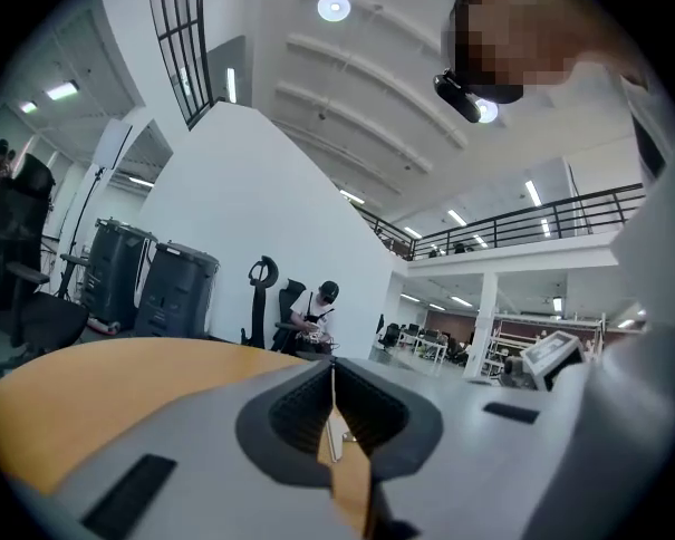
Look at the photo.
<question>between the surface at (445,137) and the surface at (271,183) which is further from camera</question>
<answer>The surface at (445,137).</answer>
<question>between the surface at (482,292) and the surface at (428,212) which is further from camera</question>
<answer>The surface at (428,212).</answer>
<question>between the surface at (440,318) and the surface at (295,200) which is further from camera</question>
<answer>The surface at (440,318).</answer>
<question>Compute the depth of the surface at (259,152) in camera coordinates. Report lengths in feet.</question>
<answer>7.4 feet.</answer>
